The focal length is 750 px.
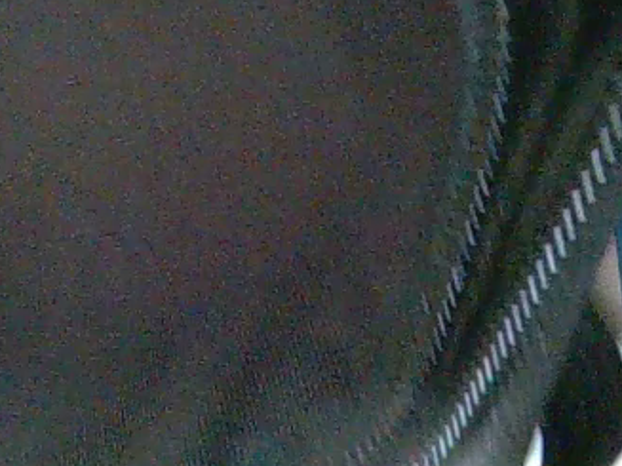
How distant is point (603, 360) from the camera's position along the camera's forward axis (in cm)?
15.0

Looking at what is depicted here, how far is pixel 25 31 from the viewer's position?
0.215 meters

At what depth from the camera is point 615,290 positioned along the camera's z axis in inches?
5.75

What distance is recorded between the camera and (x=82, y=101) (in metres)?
0.208

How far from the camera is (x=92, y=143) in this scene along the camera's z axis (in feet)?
0.683
